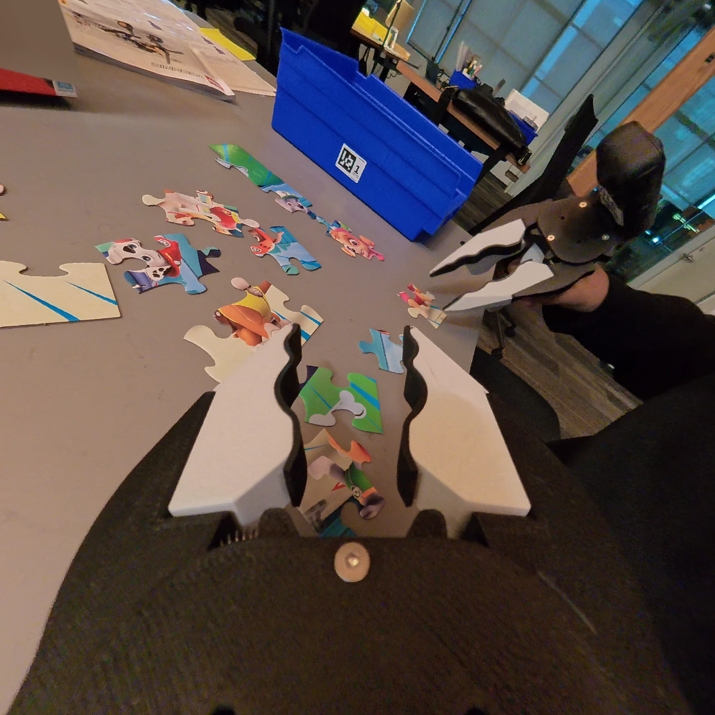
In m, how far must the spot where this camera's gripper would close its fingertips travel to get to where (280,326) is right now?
0.093

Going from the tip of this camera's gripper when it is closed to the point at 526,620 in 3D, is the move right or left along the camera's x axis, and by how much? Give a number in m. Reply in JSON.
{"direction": "right", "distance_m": 0.025}

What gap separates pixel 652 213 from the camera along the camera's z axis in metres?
0.249

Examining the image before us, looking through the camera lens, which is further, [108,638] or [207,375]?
[207,375]

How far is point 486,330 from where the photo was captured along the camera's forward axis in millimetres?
1965

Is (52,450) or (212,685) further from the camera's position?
(52,450)

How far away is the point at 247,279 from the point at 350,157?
0.919ft

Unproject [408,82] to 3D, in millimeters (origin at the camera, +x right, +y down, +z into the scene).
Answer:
(815, -4405, 4811)

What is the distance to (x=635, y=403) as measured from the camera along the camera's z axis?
2550 mm

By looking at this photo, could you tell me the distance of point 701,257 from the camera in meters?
2.643

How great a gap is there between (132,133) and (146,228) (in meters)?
0.134

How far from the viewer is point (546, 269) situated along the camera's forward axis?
0.931 feet

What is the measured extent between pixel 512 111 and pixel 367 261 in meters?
2.410

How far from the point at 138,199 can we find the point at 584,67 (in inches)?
292.91

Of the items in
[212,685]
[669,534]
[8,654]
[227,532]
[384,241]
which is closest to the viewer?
[212,685]

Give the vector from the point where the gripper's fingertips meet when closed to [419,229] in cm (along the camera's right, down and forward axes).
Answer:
(8.6, -16.5, 26.6)

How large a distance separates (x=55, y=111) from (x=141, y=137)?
56 millimetres

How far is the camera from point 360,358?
24.7 cm

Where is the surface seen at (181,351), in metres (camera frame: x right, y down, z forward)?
(-0.104, -0.003, 0.177)

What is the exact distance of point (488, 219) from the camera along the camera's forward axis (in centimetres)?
166.6

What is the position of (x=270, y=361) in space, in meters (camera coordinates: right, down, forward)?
(-0.031, 0.002, 0.106)

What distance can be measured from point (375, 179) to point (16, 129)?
0.339 m

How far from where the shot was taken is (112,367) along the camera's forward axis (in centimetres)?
15.5

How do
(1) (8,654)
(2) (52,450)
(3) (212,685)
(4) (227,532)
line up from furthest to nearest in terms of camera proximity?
(2) (52,450), (1) (8,654), (4) (227,532), (3) (212,685)

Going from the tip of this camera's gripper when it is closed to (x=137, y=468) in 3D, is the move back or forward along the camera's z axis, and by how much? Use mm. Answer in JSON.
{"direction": "back", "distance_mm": 83}

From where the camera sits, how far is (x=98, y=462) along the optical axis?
0.131 m

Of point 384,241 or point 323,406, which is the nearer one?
point 323,406
